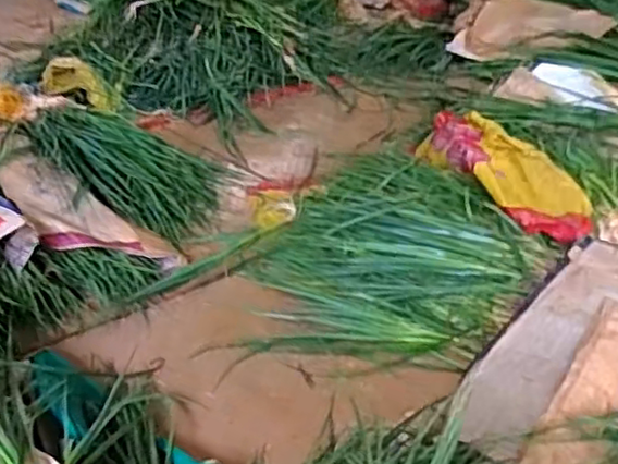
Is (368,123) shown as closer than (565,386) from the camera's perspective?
No

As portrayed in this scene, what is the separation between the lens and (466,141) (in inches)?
72.09

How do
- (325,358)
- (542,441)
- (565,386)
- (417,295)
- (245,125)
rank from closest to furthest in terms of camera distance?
(542,441)
(565,386)
(325,358)
(417,295)
(245,125)

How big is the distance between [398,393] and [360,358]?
3.93 inches

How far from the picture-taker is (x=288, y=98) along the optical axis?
2578 mm

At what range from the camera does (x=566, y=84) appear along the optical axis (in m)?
2.19

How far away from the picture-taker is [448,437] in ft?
3.14

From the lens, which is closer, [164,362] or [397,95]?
[164,362]

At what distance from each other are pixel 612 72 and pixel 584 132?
0.33 m

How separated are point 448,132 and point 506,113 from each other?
13.28 inches

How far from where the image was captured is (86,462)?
0.92 metres

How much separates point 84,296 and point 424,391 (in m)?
0.68

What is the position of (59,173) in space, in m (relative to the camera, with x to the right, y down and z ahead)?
(-0.563, -0.133, 1.612)

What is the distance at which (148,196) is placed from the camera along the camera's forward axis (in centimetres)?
171.0

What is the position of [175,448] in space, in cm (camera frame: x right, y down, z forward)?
(-20.6, 33.5, 111.1)

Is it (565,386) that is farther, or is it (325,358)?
(325,358)

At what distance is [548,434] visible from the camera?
3.685 feet

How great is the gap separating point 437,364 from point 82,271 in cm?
71.2

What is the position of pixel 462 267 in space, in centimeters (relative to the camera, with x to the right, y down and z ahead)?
(31.4, 7.5, 158.1)

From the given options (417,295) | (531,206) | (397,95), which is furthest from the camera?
(397,95)

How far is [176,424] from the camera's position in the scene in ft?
3.80

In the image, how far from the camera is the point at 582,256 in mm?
1550

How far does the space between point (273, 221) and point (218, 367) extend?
52.1 cm
